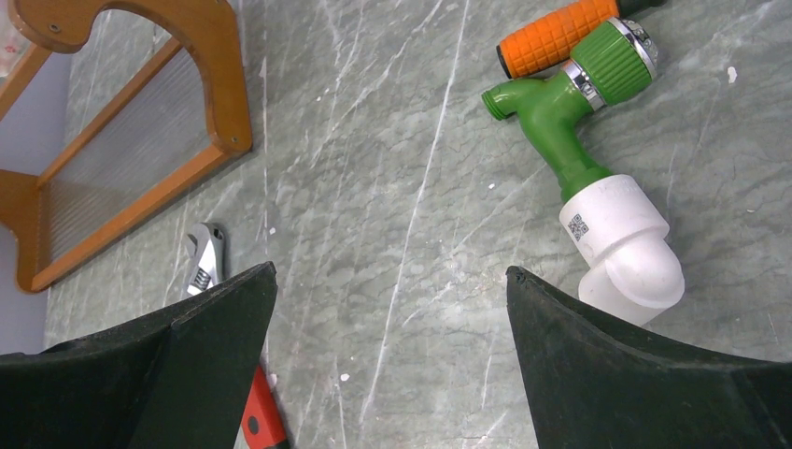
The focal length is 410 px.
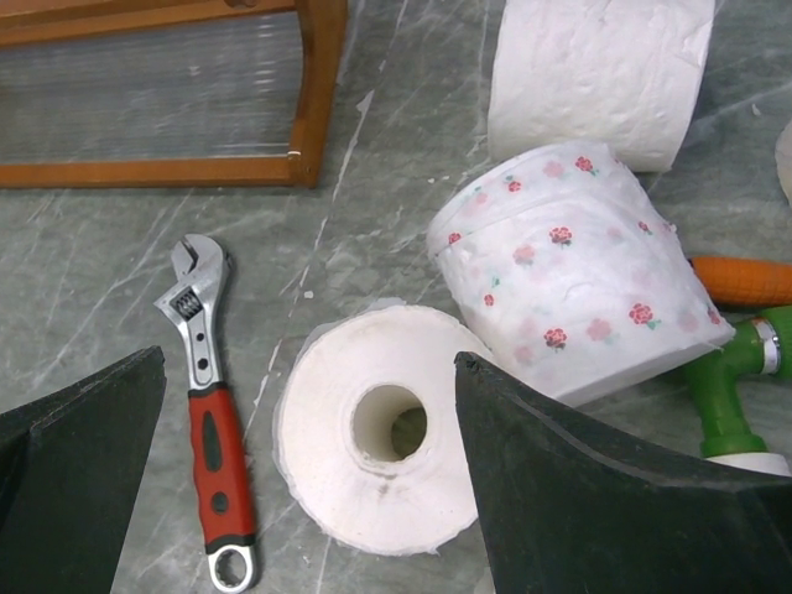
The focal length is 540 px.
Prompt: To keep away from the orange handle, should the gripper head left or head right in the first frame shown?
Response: Left.

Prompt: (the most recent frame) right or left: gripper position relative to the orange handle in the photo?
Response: Left.

